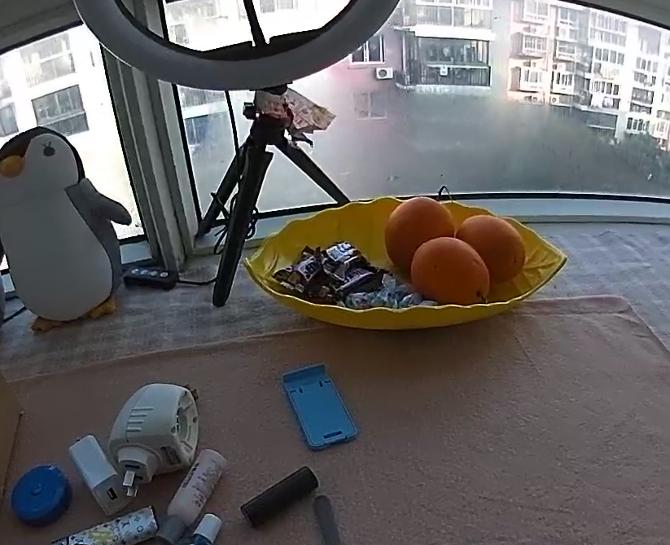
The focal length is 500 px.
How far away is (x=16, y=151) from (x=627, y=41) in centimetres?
74.9

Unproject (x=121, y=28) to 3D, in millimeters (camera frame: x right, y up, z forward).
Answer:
(-165, 209, 350)

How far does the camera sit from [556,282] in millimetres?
524

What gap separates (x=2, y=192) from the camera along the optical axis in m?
0.426

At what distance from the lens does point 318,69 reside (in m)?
0.411

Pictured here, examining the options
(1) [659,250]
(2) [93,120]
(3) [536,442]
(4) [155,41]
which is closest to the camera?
(3) [536,442]

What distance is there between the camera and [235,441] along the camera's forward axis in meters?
0.346

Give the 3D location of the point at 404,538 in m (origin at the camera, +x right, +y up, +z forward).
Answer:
(0.044, -0.159, 0.272)

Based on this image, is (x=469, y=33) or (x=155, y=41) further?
(x=469, y=33)

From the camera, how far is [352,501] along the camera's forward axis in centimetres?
29.8

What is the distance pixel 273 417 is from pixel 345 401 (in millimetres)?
57

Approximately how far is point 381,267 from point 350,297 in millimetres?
94

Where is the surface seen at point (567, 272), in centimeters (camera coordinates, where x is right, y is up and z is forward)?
(26.7, 1.2, 54.4)

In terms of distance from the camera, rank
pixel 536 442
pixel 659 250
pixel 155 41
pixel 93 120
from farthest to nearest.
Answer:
pixel 659 250
pixel 93 120
pixel 155 41
pixel 536 442

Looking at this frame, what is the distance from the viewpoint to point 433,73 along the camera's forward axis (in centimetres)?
57.3

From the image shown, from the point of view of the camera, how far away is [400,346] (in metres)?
0.430

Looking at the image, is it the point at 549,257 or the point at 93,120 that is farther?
the point at 93,120

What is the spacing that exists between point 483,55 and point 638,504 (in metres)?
0.517

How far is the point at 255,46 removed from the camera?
40.3cm

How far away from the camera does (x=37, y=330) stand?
498 millimetres

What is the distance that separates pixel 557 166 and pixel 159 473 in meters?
0.628

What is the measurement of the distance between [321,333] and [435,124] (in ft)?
1.050
